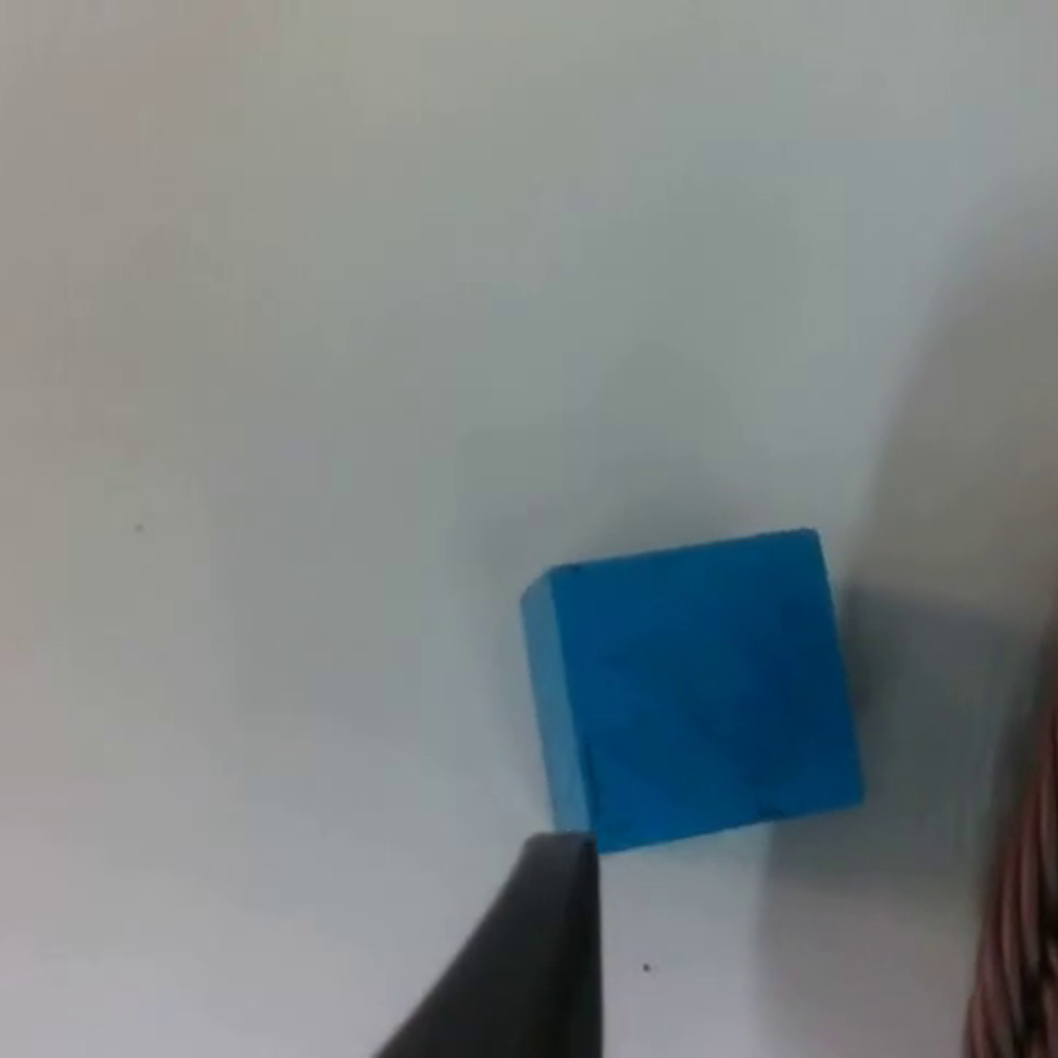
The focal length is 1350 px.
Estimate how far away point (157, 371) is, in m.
0.269
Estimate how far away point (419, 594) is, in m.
0.272
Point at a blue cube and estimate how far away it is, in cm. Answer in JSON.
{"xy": [693, 691], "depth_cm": 22.9}
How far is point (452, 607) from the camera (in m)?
0.273
